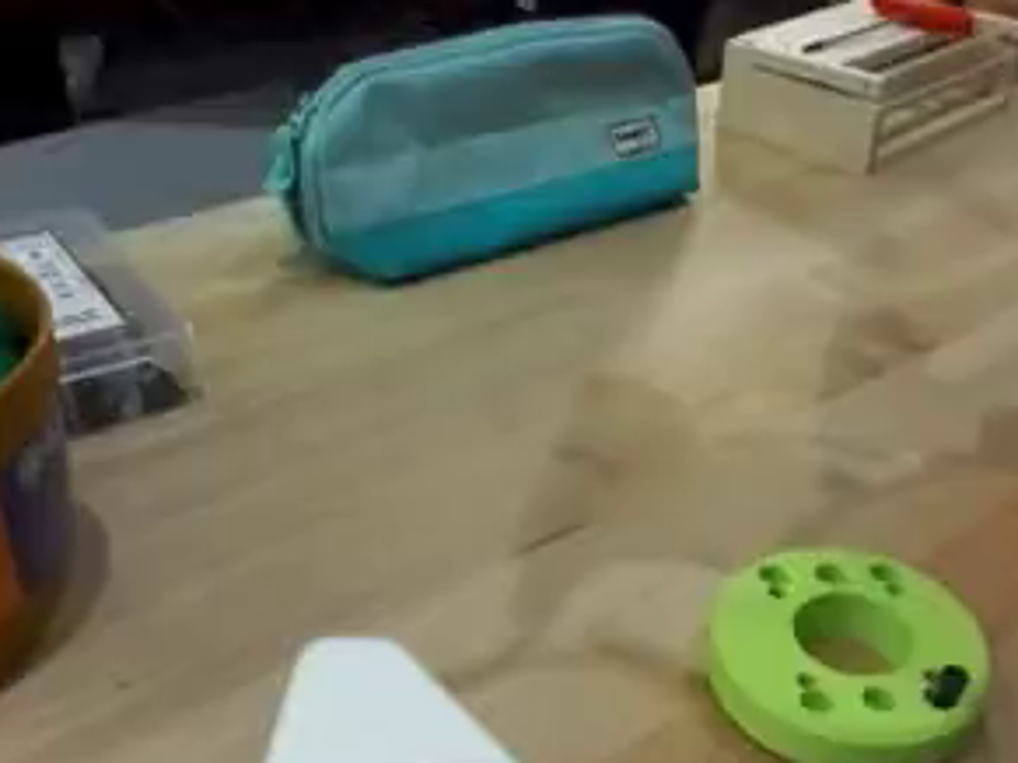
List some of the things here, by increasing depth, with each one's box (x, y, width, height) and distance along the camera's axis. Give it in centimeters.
teal pencil case: [266, 18, 434, 266], 57.9 cm
wooden box: [717, 0, 301, 175], 73.5 cm

